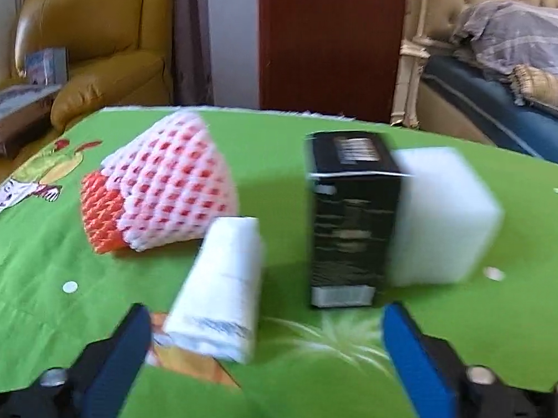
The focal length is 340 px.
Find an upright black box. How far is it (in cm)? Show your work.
Pixel: (353, 220)
Edge pixels: (310, 219), (396, 219)
Span in the image = 396 - 310 = 86 px
Actual span: about 3.7 cm
Distance from the camera = focal length * actual span / span in the image = 340 * 3.7 / 86 = 14.6 cm
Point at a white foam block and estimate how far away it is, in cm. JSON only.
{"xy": [441, 214], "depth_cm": 15.5}
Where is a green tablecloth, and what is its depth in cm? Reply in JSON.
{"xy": [325, 408], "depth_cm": 13.7}
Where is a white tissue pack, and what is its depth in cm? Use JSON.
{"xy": [222, 297], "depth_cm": 15.7}
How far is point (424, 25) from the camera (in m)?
1.489
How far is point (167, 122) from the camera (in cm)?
19.2
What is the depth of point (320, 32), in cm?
55.9
